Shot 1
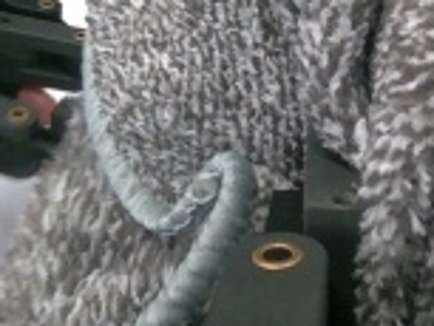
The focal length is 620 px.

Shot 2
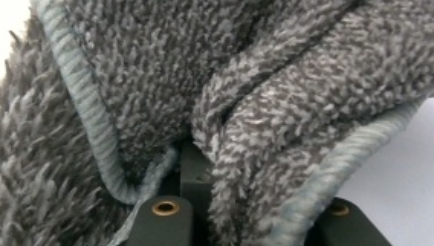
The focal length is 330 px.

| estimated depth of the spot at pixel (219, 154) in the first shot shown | 11.3 centimeters. |
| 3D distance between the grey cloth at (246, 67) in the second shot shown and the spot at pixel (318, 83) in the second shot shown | 1.7 centimeters. |
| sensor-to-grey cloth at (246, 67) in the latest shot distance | 8.0 centimeters. |
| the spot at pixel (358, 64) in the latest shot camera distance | 7.2 centimeters. |
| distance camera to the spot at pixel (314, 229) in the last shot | 7.1 centimeters. |
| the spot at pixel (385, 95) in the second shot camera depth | 7.1 centimeters. |
